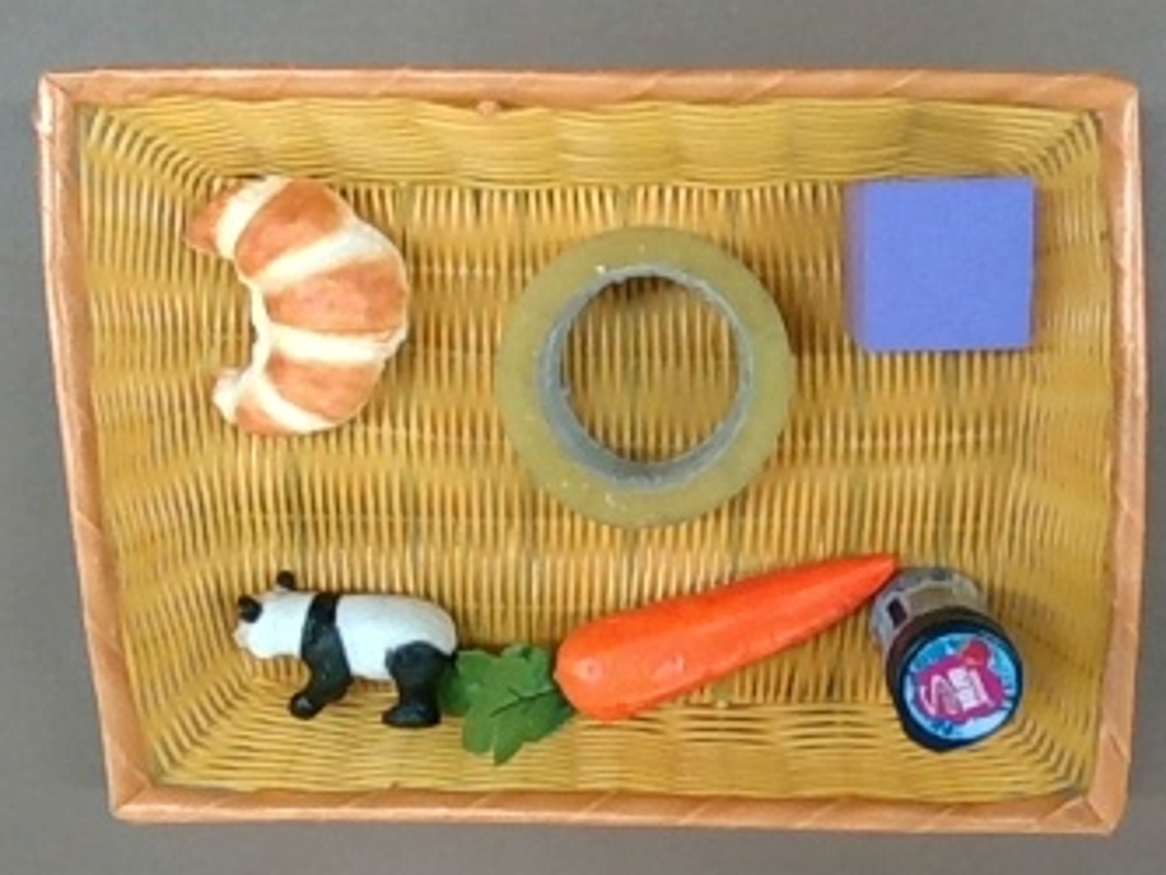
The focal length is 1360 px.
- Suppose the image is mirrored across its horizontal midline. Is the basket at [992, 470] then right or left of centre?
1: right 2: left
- 1
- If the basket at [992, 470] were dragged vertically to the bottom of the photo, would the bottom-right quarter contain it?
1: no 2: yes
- 2
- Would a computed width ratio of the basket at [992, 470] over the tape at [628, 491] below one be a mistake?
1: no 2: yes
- 2
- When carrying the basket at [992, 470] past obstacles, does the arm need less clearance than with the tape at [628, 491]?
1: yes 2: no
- 2
